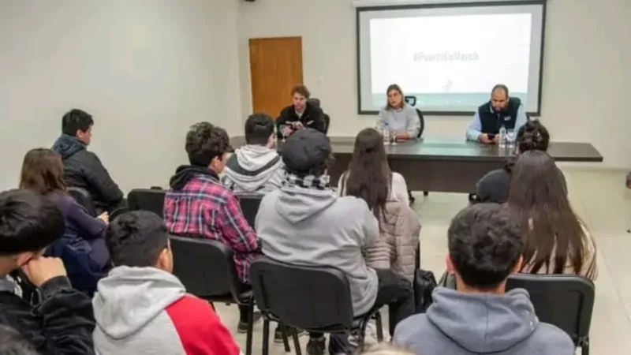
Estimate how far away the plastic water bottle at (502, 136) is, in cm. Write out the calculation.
Opposite edges: (501, 125), (502, 148)
Real size ~ 19.2 cm
Apparent size = sqrt((502 - 501)**2 + (148 - 125)**2) = 23 px
Focal length ~ 600 px
Depth = focal length * real size / apparent size = 600 * 19.2 / 23 = 500.9 cm
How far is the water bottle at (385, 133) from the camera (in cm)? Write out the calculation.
Opposite edges: (383, 122), (389, 144)
Real size ~ 21.1 cm
Apparent size = sqrt((389 - 383)**2 + (144 - 122)**2) = 23 px
Depth = focal length * real size / apparent size = 600 * 21.1 / 23 = 550.4 cm
